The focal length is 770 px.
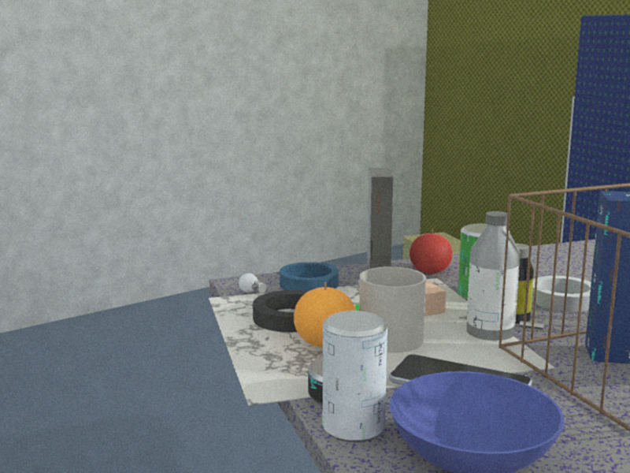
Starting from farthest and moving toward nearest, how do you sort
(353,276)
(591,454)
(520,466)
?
1. (353,276)
2. (591,454)
3. (520,466)

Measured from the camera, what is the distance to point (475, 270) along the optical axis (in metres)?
1.03

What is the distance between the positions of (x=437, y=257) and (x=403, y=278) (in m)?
0.25

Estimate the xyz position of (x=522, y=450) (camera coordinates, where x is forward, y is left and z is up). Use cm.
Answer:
(67.6, -18.3, -18.8)

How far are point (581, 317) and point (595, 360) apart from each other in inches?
6.43

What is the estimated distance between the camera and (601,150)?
247.7cm

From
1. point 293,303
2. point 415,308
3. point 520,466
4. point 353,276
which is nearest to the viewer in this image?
point 520,466

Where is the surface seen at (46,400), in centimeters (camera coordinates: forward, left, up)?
(264.0, 92.5, -56.2)

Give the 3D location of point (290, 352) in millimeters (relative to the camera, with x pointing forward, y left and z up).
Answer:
(1005, 31, -152)

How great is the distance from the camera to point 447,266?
1318mm

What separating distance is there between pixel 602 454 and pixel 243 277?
0.63 metres

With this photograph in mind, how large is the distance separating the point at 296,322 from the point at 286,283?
0.777 ft

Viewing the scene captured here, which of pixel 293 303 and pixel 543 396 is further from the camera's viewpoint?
pixel 293 303

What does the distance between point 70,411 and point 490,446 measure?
2.08 metres

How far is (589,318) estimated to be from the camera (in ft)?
3.29

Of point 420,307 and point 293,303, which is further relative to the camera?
point 293,303

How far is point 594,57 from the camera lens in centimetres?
247.2

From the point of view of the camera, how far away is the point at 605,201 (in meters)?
0.94

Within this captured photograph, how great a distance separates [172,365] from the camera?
2.91 metres

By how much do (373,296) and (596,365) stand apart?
293mm

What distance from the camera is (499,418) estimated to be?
0.80m

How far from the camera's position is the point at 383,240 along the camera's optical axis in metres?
1.27

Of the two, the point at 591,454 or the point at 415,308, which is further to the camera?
the point at 415,308
